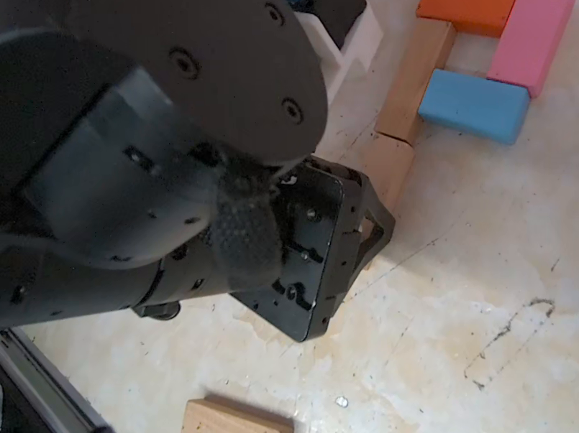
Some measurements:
Q1. Measured side to side, is the blue block at x=480, y=106 larger than 16 mm?
A1. yes

Q2. how long is the blue block at x=480, y=106
Measure in millimetres. Leave out the unit.
A2. 59

